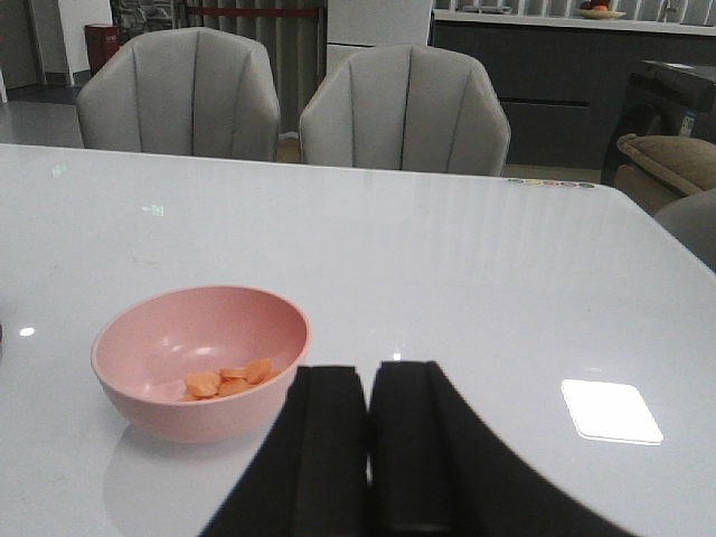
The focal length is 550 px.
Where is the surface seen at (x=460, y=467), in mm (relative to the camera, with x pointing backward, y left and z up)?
(-87, -17, -33)

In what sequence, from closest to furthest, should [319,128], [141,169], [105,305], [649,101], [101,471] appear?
[101,471]
[105,305]
[141,169]
[319,128]
[649,101]

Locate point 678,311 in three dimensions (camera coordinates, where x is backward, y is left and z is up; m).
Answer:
(-0.542, -0.316, -0.054)

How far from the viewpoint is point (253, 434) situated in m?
0.36

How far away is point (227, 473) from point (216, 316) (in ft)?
0.41

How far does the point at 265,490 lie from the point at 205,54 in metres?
1.44

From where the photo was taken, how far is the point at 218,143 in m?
1.39

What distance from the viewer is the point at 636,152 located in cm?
155.7

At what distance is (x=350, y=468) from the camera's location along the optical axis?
9.5 cm

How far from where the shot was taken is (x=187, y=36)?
54.19 inches

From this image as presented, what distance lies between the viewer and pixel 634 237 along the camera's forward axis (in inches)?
27.78

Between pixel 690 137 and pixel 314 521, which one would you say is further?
pixel 690 137

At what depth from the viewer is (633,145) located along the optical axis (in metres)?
1.58

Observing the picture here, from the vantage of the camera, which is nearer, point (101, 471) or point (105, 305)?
point (101, 471)

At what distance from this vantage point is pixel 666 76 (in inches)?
73.55

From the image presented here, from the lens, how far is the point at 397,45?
134.4 centimetres

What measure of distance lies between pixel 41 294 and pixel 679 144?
1500 millimetres

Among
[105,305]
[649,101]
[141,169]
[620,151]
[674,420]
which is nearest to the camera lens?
[674,420]

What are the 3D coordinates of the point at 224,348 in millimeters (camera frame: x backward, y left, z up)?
(-421, 100, -71)

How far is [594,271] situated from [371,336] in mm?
291

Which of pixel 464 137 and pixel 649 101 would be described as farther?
pixel 649 101

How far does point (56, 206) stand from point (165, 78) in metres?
0.77

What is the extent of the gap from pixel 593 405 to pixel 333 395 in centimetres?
35.2
